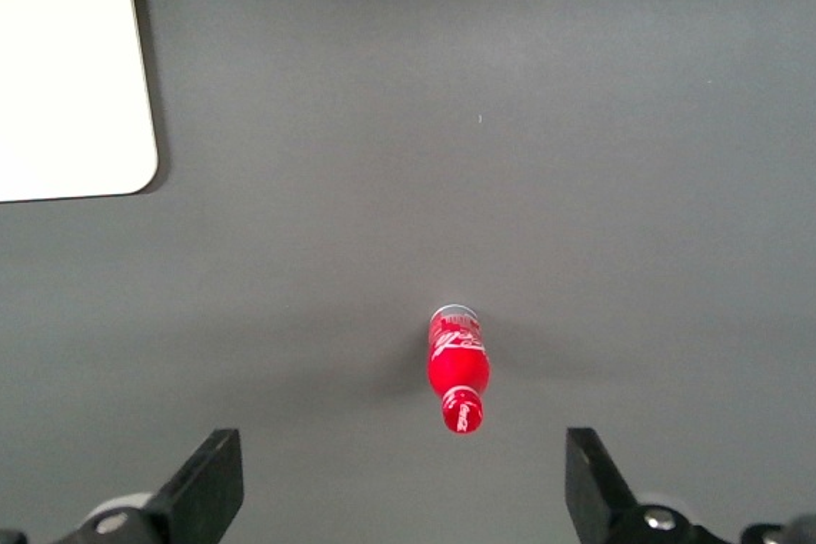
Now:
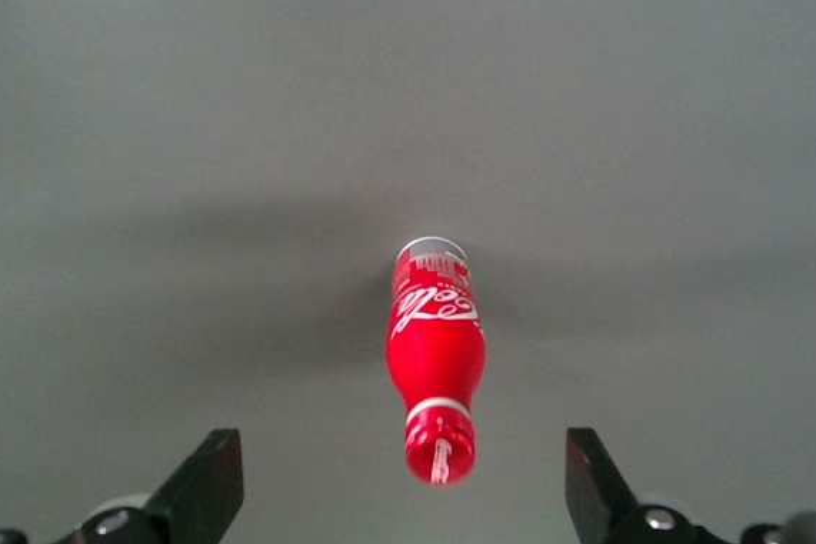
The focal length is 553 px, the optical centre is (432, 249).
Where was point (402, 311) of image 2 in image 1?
[438, 344]
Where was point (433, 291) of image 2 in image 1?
[457, 333]
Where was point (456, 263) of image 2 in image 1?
[472, 321]
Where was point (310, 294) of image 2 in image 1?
[377, 345]
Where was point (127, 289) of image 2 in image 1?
[255, 338]
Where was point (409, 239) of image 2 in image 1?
[439, 306]
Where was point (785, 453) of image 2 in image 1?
[725, 479]
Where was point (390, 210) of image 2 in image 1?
[434, 288]
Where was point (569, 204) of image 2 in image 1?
[552, 286]
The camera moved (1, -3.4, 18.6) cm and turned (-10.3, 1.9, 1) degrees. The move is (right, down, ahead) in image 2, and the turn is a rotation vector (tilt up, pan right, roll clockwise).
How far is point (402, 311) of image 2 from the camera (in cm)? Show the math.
Match in image 1: (438, 344)
Lens distortion: small
With the camera's turn undone = (438, 344) rotated by (10.3, -1.9, -1) degrees = (420, 244)
Parallax in y = 244 - 311 = -67 px
Pixels from centre = 244 - 249 = -5 px
Depth = (focal length * move down - pixels from centre * move ahead) / parallax = (553 * (-3.4) - (-5) * 18.6) / (-67) = (-1880.2 - (-93)) / (-67) = -1787.2 / (-67) = 26.7 cm
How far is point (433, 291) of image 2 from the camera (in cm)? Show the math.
Match in image 1: (457, 333)
Lens distortion: small
With the camera's turn undone = (457, 333) rotated by (10.3, -1.9, -1) degrees = (439, 233)
Parallax in y = 233 - 291 = -58 px
Pixels from centre = 233 - 249 = -16 px
Depth = (focal length * move down - pixels from centre * move ahead) / parallax = (553 * (-3.4) - (-16) * 18.6) / (-58) = (-1880.2 - (-297.6)) / (-58) = -1582.6 / (-58) = 27.3 cm
